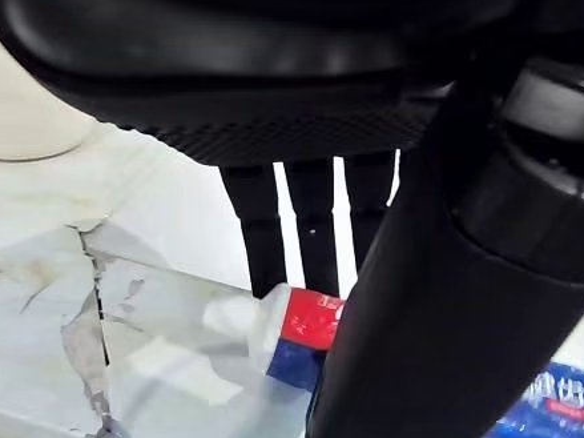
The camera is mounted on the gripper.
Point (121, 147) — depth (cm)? ~31.2 centimeters
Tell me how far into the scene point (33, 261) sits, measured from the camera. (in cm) ~22.4 centimeters
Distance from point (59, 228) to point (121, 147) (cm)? ~8.7 centimeters
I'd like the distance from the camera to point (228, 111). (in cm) ~6.8 centimeters
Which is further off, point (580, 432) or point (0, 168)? Point (0, 168)
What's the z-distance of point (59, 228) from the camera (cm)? ~24.6 centimeters
